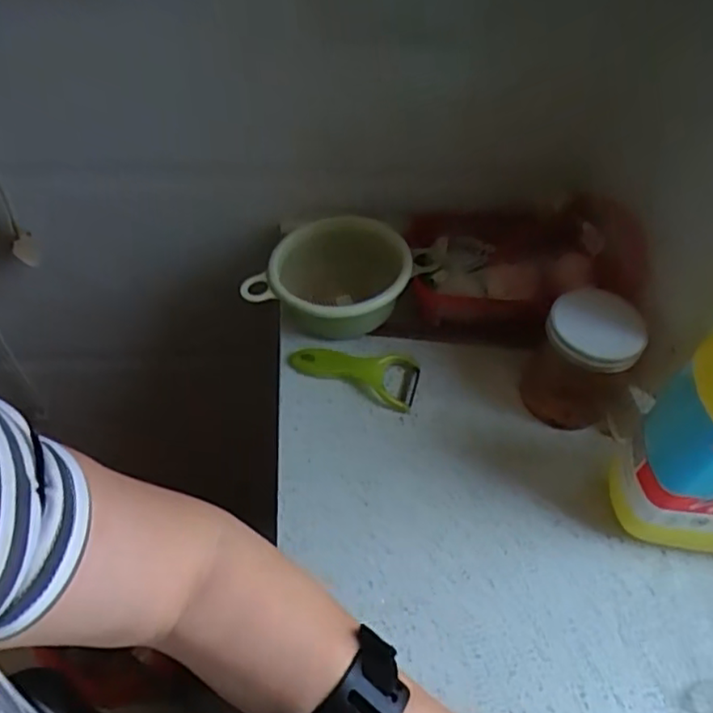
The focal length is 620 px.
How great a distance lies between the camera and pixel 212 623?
1.039 ft

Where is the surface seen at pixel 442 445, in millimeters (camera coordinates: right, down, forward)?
(81, 84, 587)

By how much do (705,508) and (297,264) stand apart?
45.3 cm

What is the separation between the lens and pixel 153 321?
33.24 inches

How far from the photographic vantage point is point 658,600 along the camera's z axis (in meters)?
0.51

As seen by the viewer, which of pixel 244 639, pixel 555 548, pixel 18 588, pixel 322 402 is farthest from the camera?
pixel 322 402

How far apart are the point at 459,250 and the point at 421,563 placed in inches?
13.52

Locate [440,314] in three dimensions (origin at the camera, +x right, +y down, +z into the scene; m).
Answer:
(0.088, -0.044, 0.653)

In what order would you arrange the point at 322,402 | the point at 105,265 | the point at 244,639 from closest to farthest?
the point at 244,639, the point at 322,402, the point at 105,265

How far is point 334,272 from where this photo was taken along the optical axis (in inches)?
27.14

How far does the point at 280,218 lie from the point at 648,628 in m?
0.52

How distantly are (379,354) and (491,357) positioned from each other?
0.395 feet

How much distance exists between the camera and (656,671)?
47.3 cm

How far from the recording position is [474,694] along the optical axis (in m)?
0.46

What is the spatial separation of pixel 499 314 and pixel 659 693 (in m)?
0.35

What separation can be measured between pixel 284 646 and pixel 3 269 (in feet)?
2.16

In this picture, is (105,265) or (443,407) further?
(105,265)

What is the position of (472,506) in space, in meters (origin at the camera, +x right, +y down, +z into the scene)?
(0.103, 0.133, 0.551)

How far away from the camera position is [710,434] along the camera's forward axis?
16.17 inches

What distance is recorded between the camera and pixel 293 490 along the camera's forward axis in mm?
553

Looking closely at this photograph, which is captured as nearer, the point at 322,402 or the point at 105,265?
the point at 322,402

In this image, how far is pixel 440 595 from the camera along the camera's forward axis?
0.50 m

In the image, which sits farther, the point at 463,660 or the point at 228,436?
the point at 228,436
